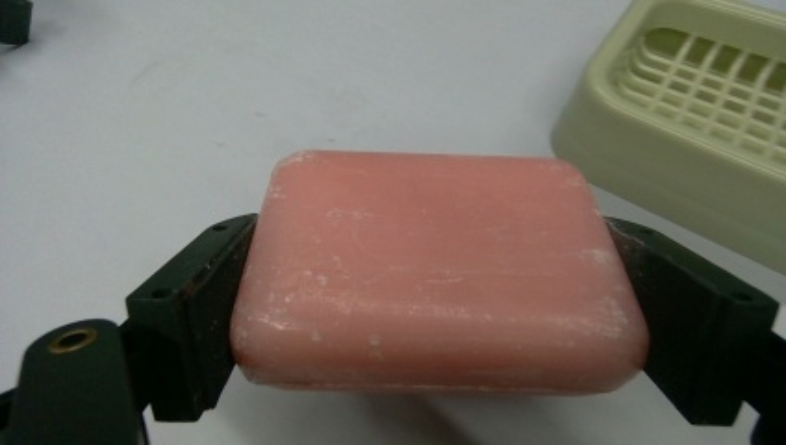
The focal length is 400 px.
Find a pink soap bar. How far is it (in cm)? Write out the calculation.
Location: (434, 280)
Endpoints: (247, 267), (627, 279)
Apparent span = √((627 − 247)² + (279 − 267)²) = 380 px
Physical span ≈ 7.0 cm
Distance from the camera = focal length × physical span ÷ apparent span = 400 × 7.0 ÷ 380 = 7.4 cm
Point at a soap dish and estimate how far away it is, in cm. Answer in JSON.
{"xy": [670, 132], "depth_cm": 12.2}
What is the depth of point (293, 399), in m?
0.119
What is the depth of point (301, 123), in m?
0.175
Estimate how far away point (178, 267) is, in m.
0.071
